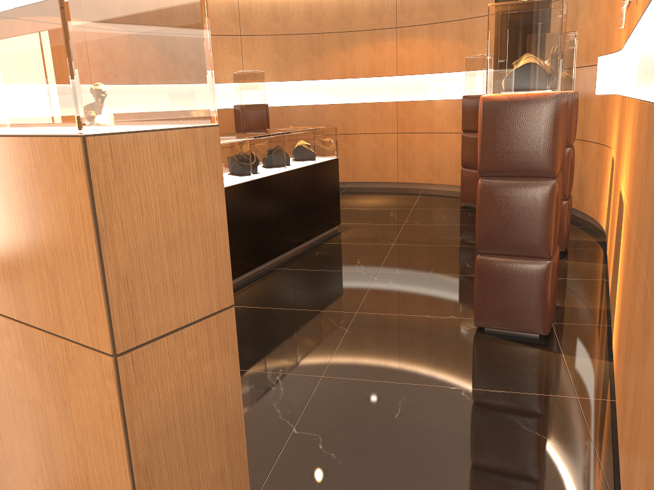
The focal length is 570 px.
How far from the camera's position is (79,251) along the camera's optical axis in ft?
4.33

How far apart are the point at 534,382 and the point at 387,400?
81 centimetres

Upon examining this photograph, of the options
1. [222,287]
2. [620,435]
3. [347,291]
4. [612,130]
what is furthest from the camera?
[612,130]

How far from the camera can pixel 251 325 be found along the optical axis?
397cm

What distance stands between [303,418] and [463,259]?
300cm

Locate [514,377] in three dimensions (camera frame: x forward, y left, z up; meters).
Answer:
(3.08, -1.02, -0.72)

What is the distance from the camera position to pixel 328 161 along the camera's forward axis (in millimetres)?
6407

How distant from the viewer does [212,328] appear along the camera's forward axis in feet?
5.21

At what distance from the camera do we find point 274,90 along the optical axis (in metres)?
9.59

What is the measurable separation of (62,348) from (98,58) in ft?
2.43

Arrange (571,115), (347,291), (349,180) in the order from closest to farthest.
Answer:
1. (347,291)
2. (571,115)
3. (349,180)

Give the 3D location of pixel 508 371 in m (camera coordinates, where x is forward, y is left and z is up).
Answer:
(3.16, -1.01, -0.70)

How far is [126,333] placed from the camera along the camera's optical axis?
1.36 metres

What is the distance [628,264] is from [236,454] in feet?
6.00

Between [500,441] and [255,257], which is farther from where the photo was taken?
[255,257]

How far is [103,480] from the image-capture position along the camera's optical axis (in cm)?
151

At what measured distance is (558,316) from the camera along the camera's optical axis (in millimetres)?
3900

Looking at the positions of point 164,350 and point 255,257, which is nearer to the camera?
point 164,350

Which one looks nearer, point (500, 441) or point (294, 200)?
point (500, 441)

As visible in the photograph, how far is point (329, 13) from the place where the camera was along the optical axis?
367 inches

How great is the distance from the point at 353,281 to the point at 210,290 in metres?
3.33

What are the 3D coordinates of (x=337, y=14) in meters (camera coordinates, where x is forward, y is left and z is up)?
(9.31, -0.17, 3.79)

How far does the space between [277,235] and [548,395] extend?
316 cm
